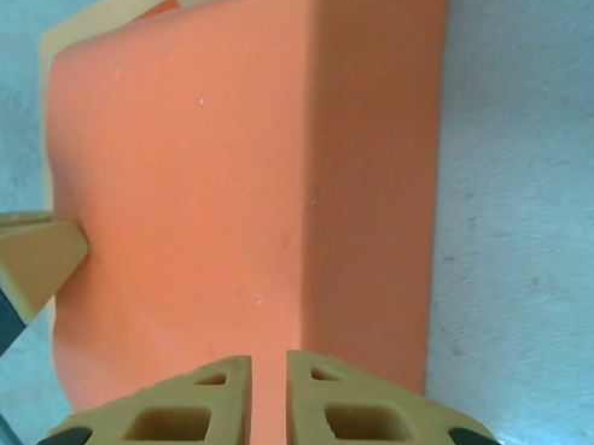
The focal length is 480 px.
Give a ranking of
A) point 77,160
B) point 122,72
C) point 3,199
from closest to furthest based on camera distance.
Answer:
point 122,72 < point 77,160 < point 3,199

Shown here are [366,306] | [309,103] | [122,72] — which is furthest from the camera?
[122,72]

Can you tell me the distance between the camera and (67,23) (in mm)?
329

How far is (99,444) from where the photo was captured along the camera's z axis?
6.1cm

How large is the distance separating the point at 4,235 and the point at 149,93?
0.261 feet

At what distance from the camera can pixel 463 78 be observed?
15.3 centimetres

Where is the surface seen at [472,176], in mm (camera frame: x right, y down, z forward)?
(56, -15, 155)

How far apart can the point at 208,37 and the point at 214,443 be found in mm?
102

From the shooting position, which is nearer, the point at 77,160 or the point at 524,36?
the point at 524,36

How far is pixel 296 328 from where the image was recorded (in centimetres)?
11.7

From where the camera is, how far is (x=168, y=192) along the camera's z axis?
5.70 inches

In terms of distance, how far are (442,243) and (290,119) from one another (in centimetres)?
8.0

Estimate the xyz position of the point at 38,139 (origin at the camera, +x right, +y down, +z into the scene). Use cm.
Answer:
(-22.1, -7.1, 38.8)

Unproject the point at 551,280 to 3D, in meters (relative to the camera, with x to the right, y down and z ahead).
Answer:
(0.074, 0.017, 0.143)

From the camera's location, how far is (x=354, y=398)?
0.074 meters

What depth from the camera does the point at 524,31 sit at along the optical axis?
14.0 cm

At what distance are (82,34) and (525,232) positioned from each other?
30.1 cm

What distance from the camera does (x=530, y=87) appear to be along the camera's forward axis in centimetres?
14.1

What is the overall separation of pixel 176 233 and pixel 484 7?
0.384 ft

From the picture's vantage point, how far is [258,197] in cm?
12.0

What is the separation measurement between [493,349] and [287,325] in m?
0.076

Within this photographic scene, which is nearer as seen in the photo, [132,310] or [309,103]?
[309,103]
